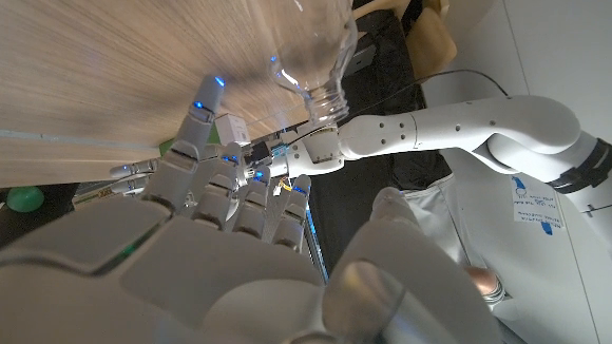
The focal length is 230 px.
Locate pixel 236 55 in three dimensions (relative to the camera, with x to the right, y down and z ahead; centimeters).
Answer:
(-9.2, -14.1, 30.5)

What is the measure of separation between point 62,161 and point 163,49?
38.2cm

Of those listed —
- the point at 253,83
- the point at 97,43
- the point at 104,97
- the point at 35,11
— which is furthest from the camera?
the point at 253,83

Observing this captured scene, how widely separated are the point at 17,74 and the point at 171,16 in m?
0.151

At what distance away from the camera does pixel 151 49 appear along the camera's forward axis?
9.26 inches

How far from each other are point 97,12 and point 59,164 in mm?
421

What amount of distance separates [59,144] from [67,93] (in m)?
0.164

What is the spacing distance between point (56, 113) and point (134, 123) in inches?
4.29

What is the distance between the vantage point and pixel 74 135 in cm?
34.0

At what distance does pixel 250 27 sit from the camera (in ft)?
0.868

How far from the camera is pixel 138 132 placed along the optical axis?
42.0 cm

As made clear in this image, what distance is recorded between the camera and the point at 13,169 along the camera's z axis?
376mm

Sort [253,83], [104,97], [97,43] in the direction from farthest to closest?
[253,83] > [104,97] > [97,43]

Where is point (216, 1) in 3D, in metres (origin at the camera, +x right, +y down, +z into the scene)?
(-0.082, -0.143, 0.212)

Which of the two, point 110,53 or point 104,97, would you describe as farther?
point 104,97

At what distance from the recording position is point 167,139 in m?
0.528

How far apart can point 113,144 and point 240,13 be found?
37.3cm

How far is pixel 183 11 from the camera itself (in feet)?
0.680

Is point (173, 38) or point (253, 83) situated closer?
point (173, 38)

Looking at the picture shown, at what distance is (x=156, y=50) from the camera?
24.0 cm

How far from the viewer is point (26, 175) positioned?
425mm

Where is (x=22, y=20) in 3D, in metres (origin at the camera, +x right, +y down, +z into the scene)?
(-0.206, -0.102, 0.160)
